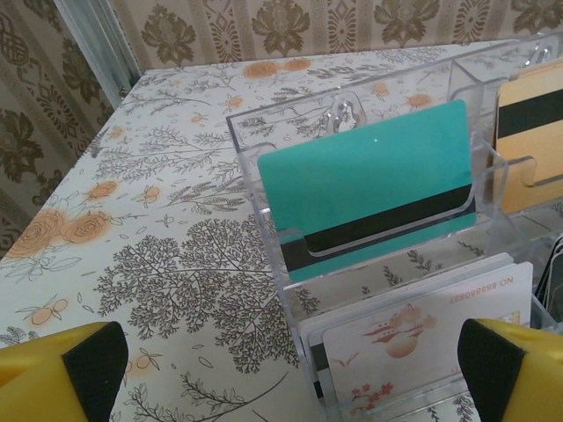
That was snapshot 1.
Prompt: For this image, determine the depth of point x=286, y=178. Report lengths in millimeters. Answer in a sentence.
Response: In this image, the depth of point x=286, y=178 is roughly 125 millimetres.

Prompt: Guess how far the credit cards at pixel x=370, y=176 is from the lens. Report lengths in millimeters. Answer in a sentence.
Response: In this image, the depth of the credit cards at pixel x=370, y=176 is roughly 129 millimetres.

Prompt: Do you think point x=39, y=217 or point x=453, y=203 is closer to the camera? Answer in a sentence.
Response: Of point x=453, y=203 and point x=39, y=217, the one nearer the lens is point x=453, y=203.

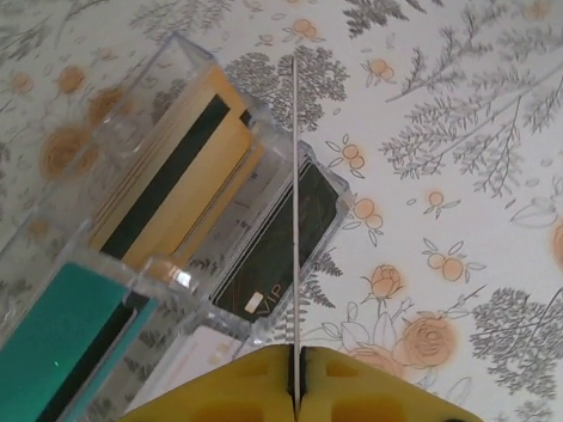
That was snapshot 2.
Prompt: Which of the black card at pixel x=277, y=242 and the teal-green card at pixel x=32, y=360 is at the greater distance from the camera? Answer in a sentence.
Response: Seen from the camera, of the black card at pixel x=277, y=242 and the teal-green card at pixel x=32, y=360 the further one is the black card.

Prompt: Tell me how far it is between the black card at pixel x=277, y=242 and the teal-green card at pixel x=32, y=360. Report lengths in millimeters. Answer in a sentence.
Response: A straight line from the black card at pixel x=277, y=242 to the teal-green card at pixel x=32, y=360 would be 120 millimetres long.

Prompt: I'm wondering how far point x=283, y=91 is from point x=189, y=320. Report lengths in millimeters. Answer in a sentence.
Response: A string stretched from point x=189, y=320 to point x=283, y=91 would measure 159 millimetres.

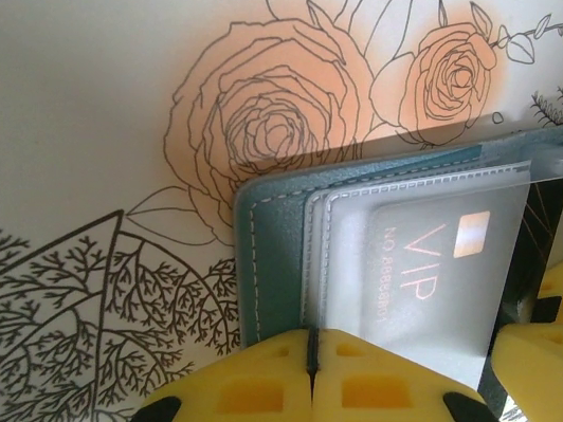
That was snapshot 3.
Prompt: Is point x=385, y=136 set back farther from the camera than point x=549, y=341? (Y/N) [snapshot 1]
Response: Y.

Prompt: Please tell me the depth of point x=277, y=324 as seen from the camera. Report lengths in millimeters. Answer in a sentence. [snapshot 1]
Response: Along the camera's viewing axis, point x=277, y=324 is 179 millimetres out.

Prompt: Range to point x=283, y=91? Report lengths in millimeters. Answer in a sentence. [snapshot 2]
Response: The camera is separated from point x=283, y=91 by 304 millimetres.

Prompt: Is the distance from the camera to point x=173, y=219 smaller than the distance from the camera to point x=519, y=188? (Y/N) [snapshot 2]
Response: Y.

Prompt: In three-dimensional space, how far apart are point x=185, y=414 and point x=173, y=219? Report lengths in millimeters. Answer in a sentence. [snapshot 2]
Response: The actual distance between point x=185, y=414 and point x=173, y=219 is close to 156 millimetres.

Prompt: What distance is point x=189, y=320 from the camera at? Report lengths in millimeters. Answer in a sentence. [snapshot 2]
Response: The distance between the lens and point x=189, y=320 is 224 millimetres.

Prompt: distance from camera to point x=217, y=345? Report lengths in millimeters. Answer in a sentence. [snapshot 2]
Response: Relative to the camera, point x=217, y=345 sits at a depth of 237 millimetres.

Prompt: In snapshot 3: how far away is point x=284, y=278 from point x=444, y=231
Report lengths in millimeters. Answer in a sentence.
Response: The 3D distance between point x=444, y=231 and point x=284, y=278 comes to 37 millimetres.

